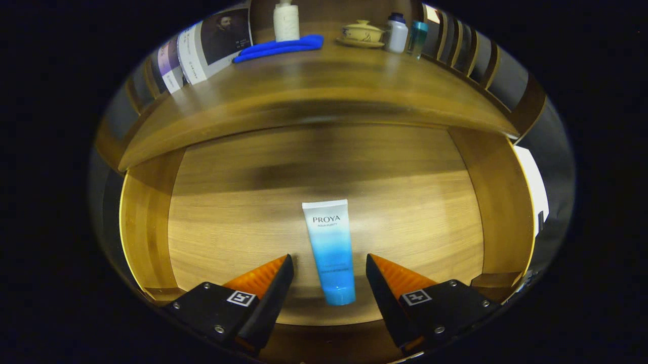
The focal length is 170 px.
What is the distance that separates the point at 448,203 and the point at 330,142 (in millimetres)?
189

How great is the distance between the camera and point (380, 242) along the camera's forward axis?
167 millimetres

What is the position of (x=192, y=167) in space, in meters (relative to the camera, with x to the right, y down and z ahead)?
(-0.212, -0.038, 0.191)

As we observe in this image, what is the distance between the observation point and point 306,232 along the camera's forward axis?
16.9 centimetres

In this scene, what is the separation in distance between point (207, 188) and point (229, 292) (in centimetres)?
17.0

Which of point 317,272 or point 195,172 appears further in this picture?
point 195,172

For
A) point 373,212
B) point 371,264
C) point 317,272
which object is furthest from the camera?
point 373,212

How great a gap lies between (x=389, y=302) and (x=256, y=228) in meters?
0.152

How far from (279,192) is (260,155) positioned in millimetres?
66

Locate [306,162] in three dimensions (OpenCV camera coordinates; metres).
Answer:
(-0.027, -0.038, 0.201)

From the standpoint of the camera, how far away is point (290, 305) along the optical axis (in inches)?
5.41

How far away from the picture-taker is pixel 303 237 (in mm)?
167

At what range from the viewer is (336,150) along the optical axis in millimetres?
210

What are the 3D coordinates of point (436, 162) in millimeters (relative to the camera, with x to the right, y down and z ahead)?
(161, -46, 208)

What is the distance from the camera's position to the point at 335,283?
0.425 ft

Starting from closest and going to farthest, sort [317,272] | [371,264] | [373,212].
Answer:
[371,264] < [317,272] < [373,212]

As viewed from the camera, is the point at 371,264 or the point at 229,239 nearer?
the point at 371,264

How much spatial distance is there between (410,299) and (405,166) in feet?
0.612

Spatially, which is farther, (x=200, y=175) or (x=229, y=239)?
(x=200, y=175)

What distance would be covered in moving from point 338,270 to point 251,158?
0.605 feet

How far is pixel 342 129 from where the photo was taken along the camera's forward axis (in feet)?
0.735

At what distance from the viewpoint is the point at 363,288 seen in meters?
0.148

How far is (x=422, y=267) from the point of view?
0.154 meters
